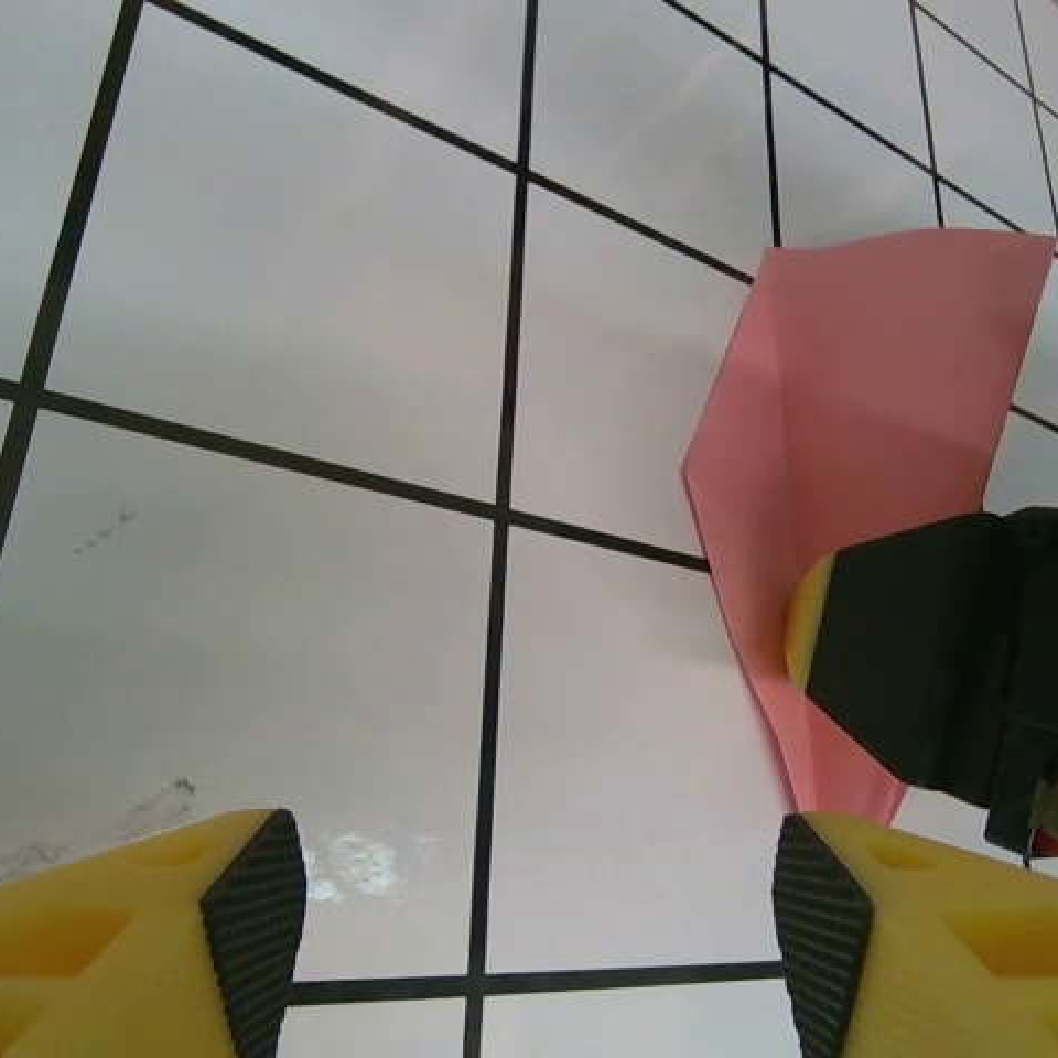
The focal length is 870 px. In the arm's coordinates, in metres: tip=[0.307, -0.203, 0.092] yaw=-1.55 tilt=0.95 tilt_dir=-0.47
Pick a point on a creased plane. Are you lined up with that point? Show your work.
Creased plane: pixel (862, 422)
Spot straight below the gripper: (284, 843)
Error right in the picture ≈ 0.154 m
Error up in the picture ≈ 0.118 m
Picture right, in the arm's axes = (cos(yaw), sin(yaw)) = (cos(-1.55), sin(-1.55)) = (0.021, -1.000)
Picture up, in the arm's axes = (-sin(yaw), cos(yaw)) = (1.000, 0.021)
Move = error right * picture right + error up * picture up = 0.154 * (0.021, -1.000) + 0.118 * (1.000, 0.021) = (0.121, -0.152) m
Target = tip + move = (0.307, -0.203) + (0.121, -0.152) = (0.428, -0.355) m
Distance to move = sqrt(0.121^2 + (-0.152)^2) = 0.194 m
Lined up (within 0.02 m)? 0.194 >= 0.02, so no
